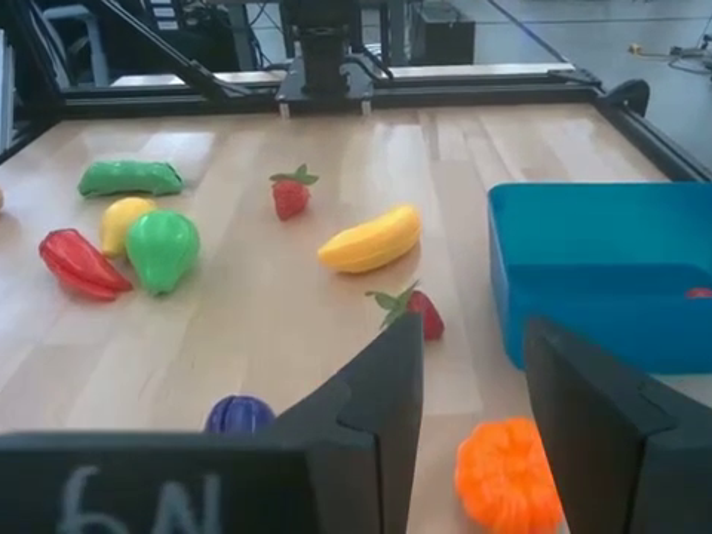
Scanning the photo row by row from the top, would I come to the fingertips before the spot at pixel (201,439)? Yep.
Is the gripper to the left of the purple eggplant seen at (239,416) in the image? Nope.
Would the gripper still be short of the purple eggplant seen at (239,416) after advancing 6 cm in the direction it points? Yep.
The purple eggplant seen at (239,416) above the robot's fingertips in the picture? Nope.
